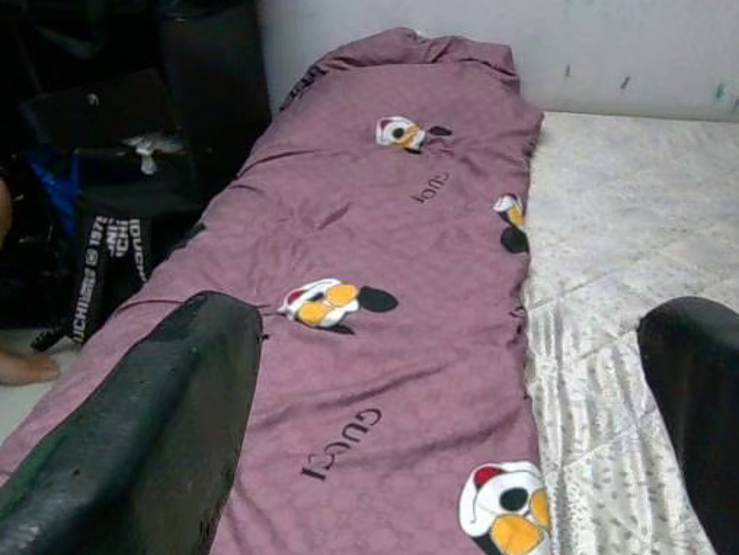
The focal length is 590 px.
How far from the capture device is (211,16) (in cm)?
102.7

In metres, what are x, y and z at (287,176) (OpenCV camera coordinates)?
(-0.131, -0.162, 0.975)

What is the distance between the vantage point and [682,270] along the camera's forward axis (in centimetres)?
76.6

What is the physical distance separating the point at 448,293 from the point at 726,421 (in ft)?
2.093

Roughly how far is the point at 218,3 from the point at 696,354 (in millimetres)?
1096

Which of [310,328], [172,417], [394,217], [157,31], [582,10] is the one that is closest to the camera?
[172,417]

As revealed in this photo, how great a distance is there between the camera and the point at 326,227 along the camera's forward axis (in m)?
0.862

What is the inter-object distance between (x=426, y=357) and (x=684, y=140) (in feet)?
2.627

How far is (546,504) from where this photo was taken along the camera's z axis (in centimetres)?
48.8

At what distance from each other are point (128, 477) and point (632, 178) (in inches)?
41.28

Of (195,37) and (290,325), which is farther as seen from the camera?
(195,37)

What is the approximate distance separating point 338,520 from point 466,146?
0.714 m

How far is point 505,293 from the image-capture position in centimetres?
70.1

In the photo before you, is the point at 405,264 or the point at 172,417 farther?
the point at 405,264

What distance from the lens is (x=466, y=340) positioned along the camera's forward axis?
2.080 feet

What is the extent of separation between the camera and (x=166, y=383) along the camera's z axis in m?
0.071

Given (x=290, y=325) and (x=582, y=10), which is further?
(x=582, y=10)

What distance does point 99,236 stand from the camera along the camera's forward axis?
3.816 ft

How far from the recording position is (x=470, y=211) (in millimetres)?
844

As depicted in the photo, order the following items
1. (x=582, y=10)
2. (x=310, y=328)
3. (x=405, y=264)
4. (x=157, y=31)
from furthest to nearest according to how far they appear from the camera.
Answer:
(x=582, y=10) → (x=157, y=31) → (x=405, y=264) → (x=310, y=328)

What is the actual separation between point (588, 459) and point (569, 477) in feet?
0.092

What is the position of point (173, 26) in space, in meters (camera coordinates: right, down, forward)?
(-0.330, -0.424, 1.032)

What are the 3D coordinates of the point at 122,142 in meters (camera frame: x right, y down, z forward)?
(-0.469, -0.258, 1.171)
